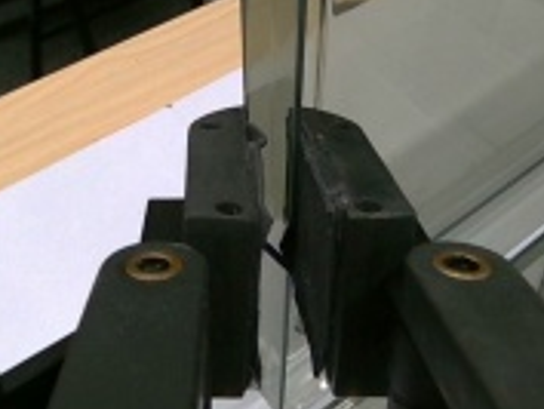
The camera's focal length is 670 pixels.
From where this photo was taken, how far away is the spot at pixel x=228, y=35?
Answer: The estimated depth of the spot at pixel x=228, y=35 from the camera is 39.7 centimeters.
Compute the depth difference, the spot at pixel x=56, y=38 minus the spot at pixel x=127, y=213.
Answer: The additional distance from the camera to the spot at pixel x=56, y=38, beyond the spot at pixel x=127, y=213, is 134.1 centimeters.
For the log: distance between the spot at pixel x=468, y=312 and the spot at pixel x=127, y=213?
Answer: From the spot at pixel x=468, y=312 to the spot at pixel x=127, y=213 it is 21.2 centimeters.
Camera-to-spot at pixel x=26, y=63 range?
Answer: The spot at pixel x=26, y=63 has a depth from the camera of 155.5 centimeters.
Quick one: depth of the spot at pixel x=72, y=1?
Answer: From the lens, the spot at pixel x=72, y=1 is about 100.5 centimeters away.
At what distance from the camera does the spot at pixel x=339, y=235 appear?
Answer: In camera coordinates, the spot at pixel x=339, y=235 has a depth of 8.2 centimeters.
